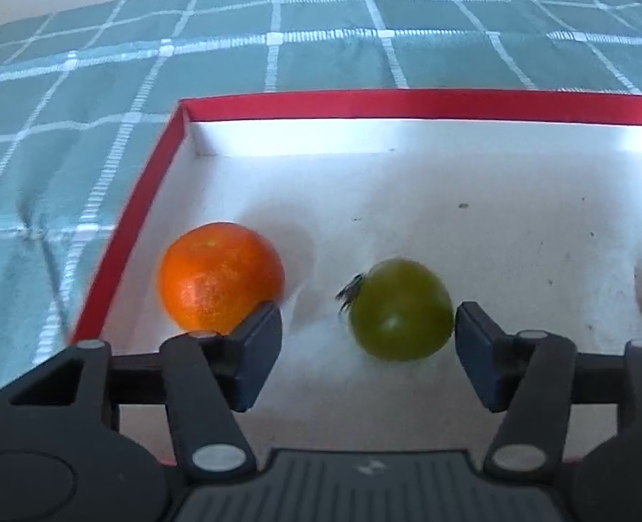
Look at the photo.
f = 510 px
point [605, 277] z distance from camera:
19 centimeters
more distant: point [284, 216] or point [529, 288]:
point [284, 216]
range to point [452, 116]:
25 centimeters
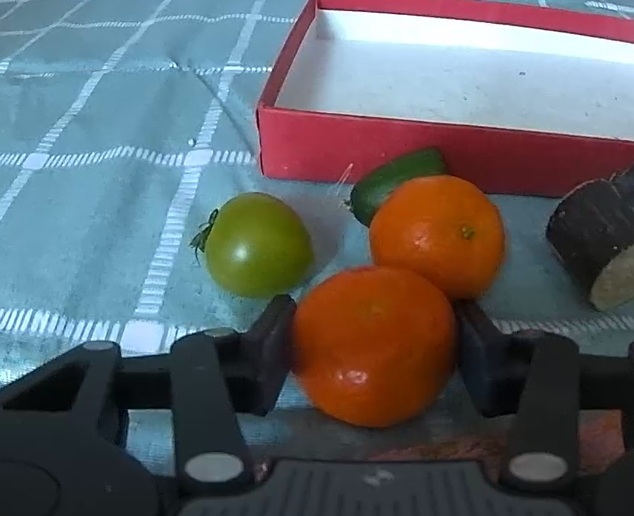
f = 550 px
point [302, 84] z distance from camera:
30 centimeters
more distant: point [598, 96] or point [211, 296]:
point [598, 96]
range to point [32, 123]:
28 centimeters
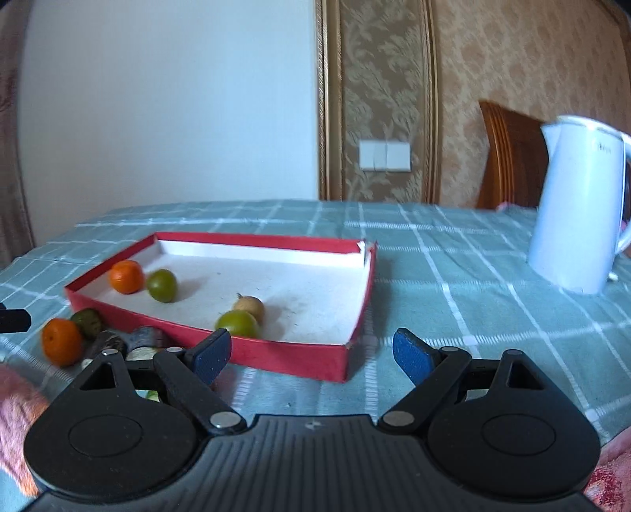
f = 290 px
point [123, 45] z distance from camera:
65 centimeters
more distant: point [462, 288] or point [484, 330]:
point [462, 288]
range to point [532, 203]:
91 centimeters
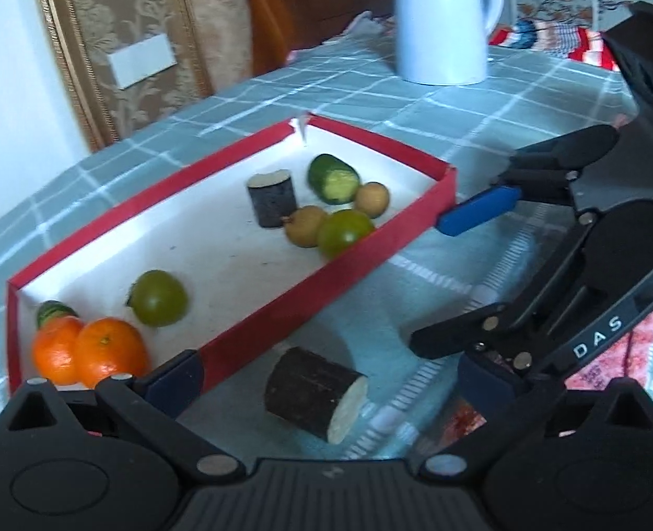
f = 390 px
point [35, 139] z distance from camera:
63 centimeters
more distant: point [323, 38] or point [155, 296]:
point [323, 38]
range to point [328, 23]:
121 centimeters
